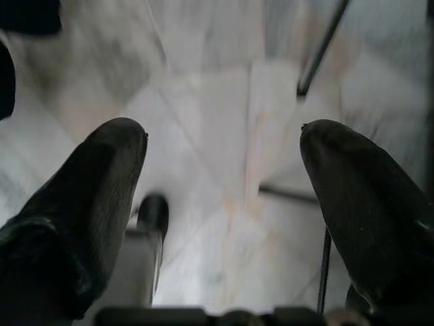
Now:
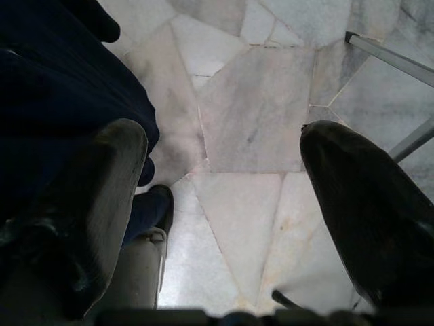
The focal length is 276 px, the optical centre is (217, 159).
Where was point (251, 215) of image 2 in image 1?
[224, 113]
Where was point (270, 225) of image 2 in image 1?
[245, 121]
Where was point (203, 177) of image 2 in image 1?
[168, 82]
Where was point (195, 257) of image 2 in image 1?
[173, 163]
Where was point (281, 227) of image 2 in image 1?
[256, 121]
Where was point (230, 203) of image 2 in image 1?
[200, 104]
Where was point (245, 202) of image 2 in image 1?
[215, 100]
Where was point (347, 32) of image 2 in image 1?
out of view
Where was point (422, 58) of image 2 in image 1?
out of view
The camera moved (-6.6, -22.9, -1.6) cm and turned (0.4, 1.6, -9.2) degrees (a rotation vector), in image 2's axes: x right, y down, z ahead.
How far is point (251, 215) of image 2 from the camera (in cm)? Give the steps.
Same point in image 1: (224, 113)
Lens distortion: small
Without the rotation = (224, 113) rotated by (-0.4, -1.6, 9.2) degrees = (223, 116)
Shift in y = 116 - 215 = -99 px
Pixels from centre = 116 - 159 = -43 px
Depth = (focal length * move down - pixels from centre * move ahead) / shift = (276 * (-22.9) - (-43) * (-1.6)) / (-99) = (-6320.4 - 68.8) / (-99) = -6389.2 / (-99) = 64.5 cm
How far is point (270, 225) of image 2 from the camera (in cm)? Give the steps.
Same point in image 1: (245, 121)
Lens distortion: small
Without the rotation = (245, 121) rotated by (-0.4, -1.6, 9.2) degrees = (243, 127)
Shift in y = 127 - 225 = -98 px
Pixels from centre = 127 - 159 = -32 px
Depth = (focal length * move down - pixels from centre * move ahead) / shift = (276 * (-22.9) - (-32) * (-1.6)) / (-98) = (-6320.4 - 51.2) / (-98) = -6371.6 / (-98) = 65.0 cm
